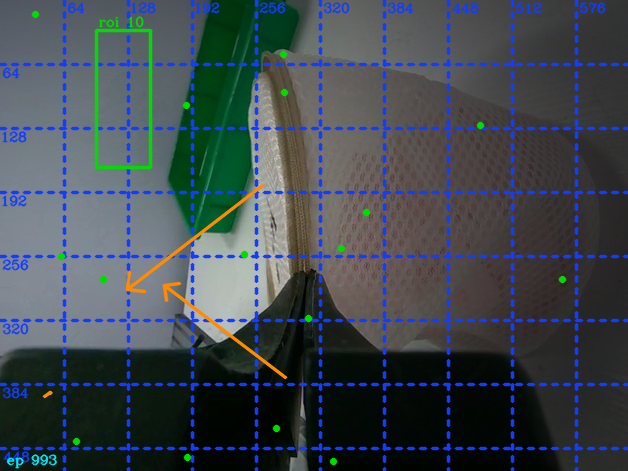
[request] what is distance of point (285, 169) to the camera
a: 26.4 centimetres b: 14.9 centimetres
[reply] b
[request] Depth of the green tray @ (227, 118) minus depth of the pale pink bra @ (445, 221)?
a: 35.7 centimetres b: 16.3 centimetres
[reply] a
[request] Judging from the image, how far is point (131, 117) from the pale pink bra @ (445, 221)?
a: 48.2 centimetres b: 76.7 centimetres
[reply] b
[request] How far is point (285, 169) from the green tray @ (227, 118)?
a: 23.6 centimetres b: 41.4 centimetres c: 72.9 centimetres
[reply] b
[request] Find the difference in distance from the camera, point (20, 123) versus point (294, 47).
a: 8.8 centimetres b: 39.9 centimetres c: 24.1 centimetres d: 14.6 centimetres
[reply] d
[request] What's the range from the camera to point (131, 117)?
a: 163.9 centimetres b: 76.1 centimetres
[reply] b
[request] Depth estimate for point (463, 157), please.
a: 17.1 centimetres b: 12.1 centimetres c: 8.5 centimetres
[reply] a
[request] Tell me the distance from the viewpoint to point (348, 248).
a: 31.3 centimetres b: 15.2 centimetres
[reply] b
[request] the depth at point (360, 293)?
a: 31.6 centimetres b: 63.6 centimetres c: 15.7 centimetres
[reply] c
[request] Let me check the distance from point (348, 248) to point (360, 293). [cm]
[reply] 2.0 centimetres
